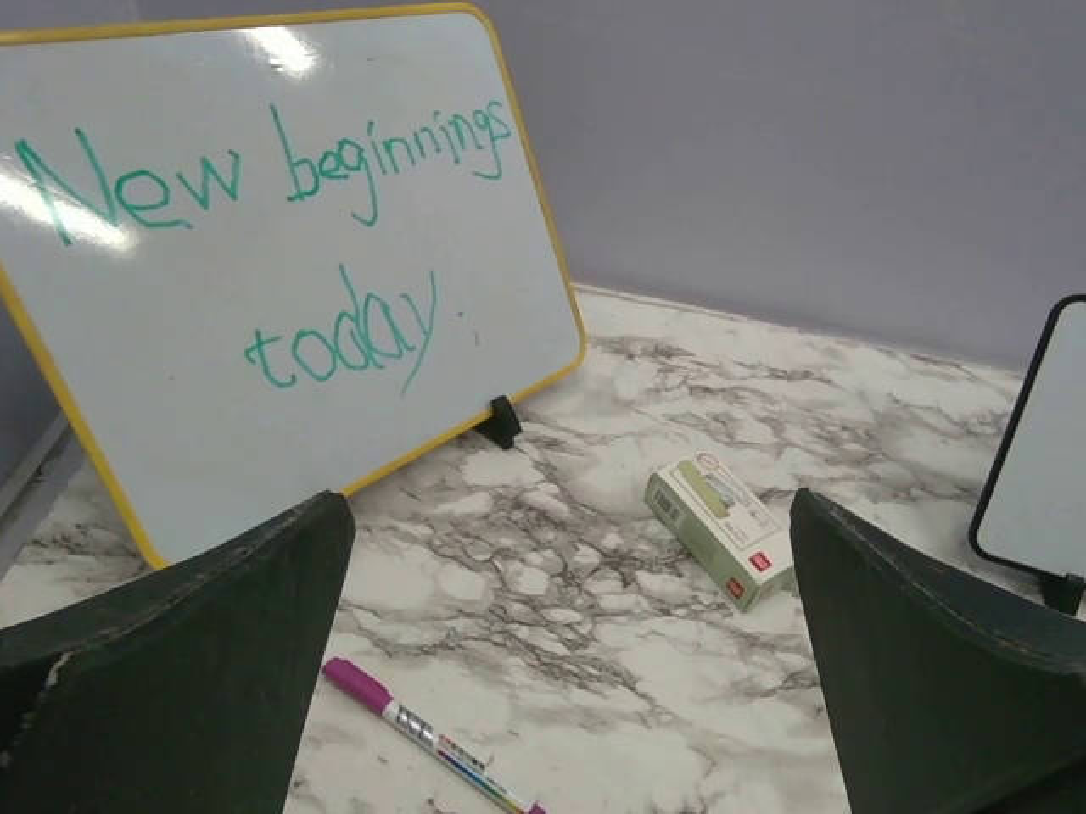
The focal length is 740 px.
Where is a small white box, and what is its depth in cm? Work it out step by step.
Pixel: (710, 509)
Endpoints: (671, 465), (780, 589)
Span in pixels = sqrt((780 - 671)^2 + (589 - 465)^2) = 165 px
Actual span ≈ 11.3 cm
Depth = focal length * actual span / span in pixels = 740 * 11.3 / 165 = 50.7 cm
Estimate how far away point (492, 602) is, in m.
0.458
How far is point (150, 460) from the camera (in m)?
0.383
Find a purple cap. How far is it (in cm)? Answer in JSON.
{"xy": [355, 682], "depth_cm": 39.3}
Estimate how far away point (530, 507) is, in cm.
52.0
